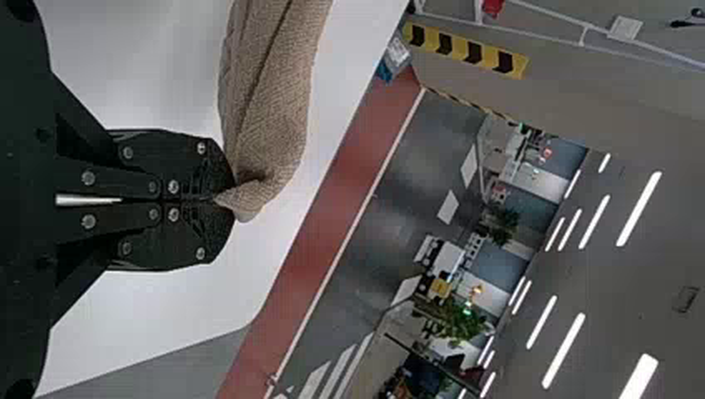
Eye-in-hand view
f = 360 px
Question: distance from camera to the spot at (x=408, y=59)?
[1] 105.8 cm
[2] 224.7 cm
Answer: [2] 224.7 cm

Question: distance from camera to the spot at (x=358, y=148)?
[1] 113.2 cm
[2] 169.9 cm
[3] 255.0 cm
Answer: [3] 255.0 cm

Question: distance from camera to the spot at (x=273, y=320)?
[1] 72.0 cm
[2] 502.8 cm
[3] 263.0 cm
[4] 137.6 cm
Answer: [3] 263.0 cm

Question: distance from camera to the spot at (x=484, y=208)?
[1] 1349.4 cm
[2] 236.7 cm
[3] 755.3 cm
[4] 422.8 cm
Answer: [1] 1349.4 cm

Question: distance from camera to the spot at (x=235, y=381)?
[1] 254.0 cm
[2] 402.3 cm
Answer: [1] 254.0 cm

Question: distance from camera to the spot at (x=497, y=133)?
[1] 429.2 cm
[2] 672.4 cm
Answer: [2] 672.4 cm

